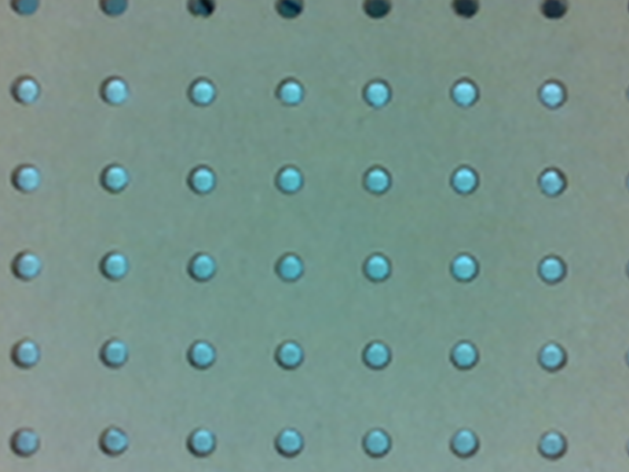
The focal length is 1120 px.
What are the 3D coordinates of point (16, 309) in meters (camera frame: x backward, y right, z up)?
(-0.323, -0.086, -0.021)

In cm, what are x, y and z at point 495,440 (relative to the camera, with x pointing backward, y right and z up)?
(-32.4, 5.2, -5.9)

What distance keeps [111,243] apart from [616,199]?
14.6cm

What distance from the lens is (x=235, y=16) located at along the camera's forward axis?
324 mm

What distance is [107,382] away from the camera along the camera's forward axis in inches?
12.72

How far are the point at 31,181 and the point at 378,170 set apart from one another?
0.331ft

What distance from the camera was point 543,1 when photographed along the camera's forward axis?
1.072 ft

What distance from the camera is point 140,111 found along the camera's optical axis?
1.063ft

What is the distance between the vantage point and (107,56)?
324 mm

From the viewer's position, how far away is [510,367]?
1.063 ft

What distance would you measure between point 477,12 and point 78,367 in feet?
0.505

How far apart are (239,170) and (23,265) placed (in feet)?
0.224

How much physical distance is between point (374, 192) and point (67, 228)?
8.9cm

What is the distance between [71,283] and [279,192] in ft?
0.216

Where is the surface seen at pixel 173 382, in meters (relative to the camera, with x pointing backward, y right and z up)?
(-0.323, -0.041, -0.042)

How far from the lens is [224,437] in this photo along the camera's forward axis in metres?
0.323

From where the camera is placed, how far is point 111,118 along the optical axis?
32.4cm

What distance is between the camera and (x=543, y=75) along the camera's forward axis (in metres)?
0.325
